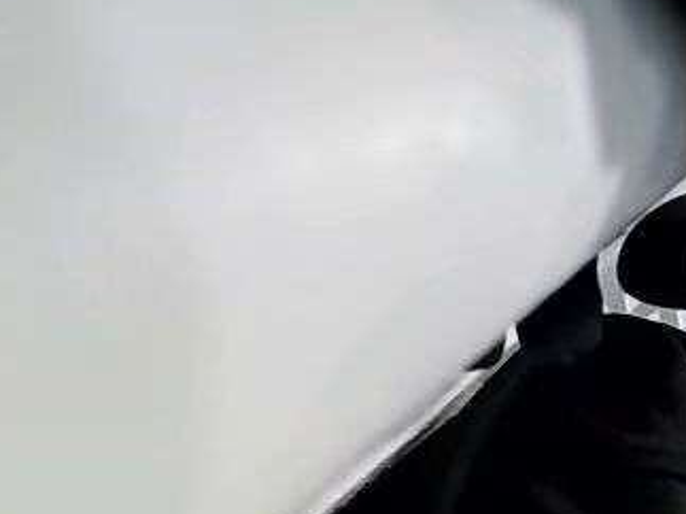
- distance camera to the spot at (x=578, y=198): 7 cm
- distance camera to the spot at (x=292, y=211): 7 cm
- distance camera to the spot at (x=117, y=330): 6 cm
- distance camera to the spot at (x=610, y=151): 7 cm
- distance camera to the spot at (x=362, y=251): 7 cm
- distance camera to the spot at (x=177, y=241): 7 cm
